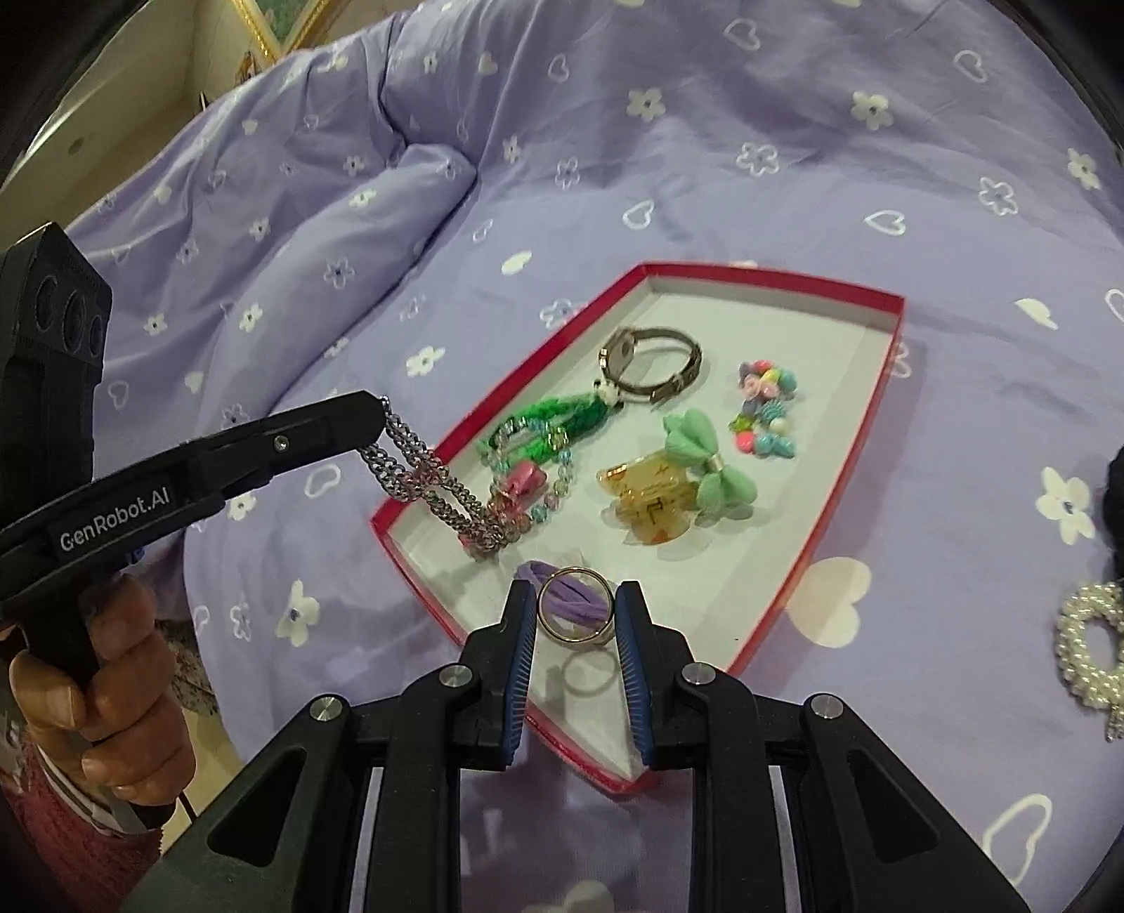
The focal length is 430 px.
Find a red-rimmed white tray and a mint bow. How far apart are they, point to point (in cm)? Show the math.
Red-rimmed white tray: at (720, 581), depth ~ 16.7 cm
Mint bow: at (693, 439), depth ~ 17.5 cm
Difference in the image plane ~ 6.0 cm
Depth difference = 17.5 - 16.7 = 0.8 cm
Distance = sqrt(difference in the image plane**2 + depth difference**2) = sqrt(6.0**2 + 0.8**2) = 6.1 cm
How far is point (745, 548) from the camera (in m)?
0.171
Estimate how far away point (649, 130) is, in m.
0.347
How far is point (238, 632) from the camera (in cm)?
26.2
